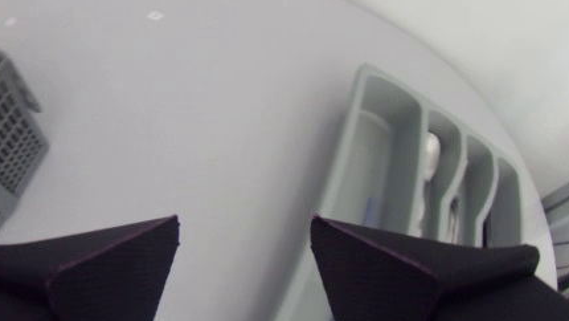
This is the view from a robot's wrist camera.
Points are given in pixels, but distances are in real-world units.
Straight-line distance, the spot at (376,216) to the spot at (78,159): 0.289 m.
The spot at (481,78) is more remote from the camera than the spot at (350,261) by 0.446 m.
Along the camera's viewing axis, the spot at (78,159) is 0.225 m out.
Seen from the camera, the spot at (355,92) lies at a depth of 0.287 m.
